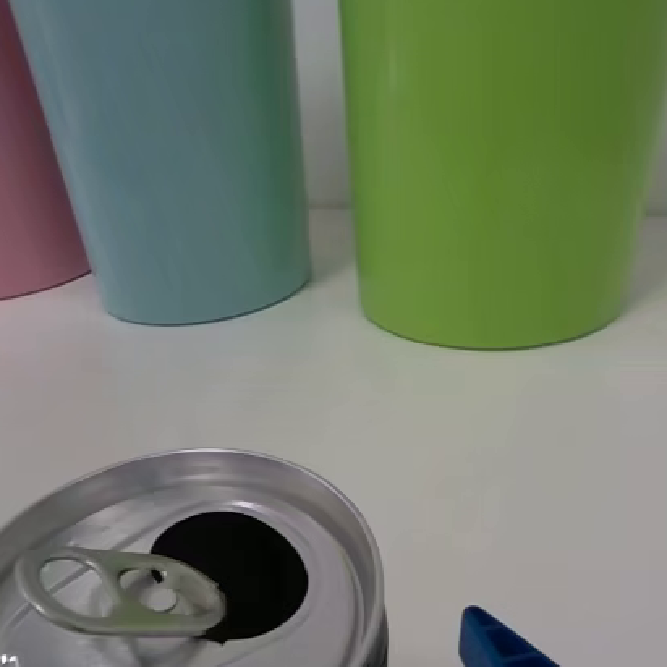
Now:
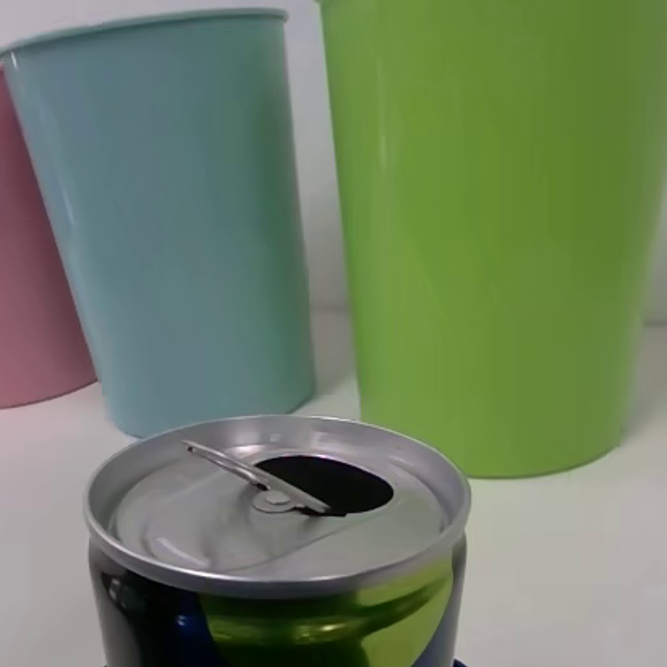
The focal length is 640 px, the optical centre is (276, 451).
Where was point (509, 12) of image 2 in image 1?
out of view
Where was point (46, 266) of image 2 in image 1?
[31, 148]
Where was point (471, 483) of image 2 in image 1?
[473, 357]
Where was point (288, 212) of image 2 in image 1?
[288, 82]
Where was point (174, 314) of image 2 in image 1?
[170, 189]
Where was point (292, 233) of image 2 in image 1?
[291, 107]
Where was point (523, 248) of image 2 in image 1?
[536, 101]
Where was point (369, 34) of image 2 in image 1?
out of view
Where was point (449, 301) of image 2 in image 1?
[457, 162]
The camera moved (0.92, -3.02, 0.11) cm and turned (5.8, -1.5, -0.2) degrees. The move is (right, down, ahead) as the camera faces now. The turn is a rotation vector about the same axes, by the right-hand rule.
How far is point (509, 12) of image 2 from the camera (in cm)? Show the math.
Same point in image 1: out of view, so can't triangulate
Depth ~ 22.3 cm
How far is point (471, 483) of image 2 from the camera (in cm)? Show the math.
Same point in image 1: (473, 357)
Lens distortion: small
With the camera's turn undone = (473, 357) rotated by (-5.8, 1.5, 0.2) degrees = (490, 423)
Parallax in y = 423 - 483 = -60 px
Pixels from centre = 423 - 451 = -28 px
Depth = (focal length * move down - pixels from centre * move ahead) / parallax = (640 * (-3.02) - (-28) * 0.11) / (-60) = (-1932.8 - (-3.08)) / (-60) = -1929.72 / (-60) = 32.2 cm
